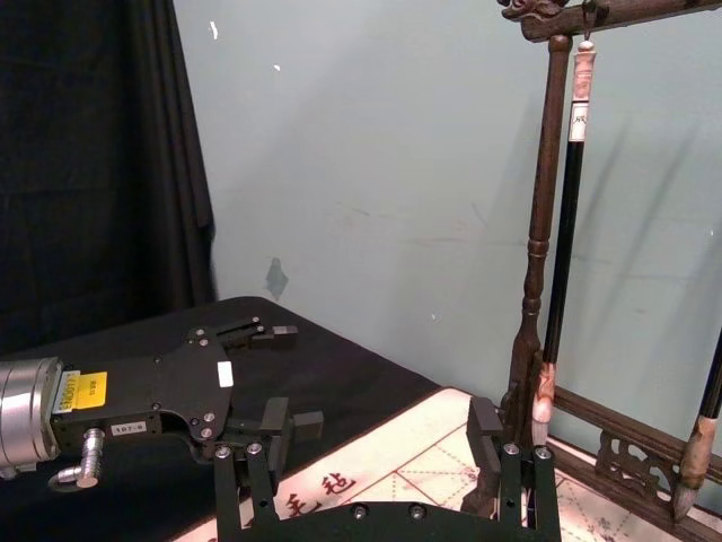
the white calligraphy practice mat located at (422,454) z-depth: 39.8 centimetres
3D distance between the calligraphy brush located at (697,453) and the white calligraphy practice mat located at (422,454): 21.9 centimetres
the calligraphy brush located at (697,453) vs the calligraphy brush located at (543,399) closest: the calligraphy brush located at (697,453)
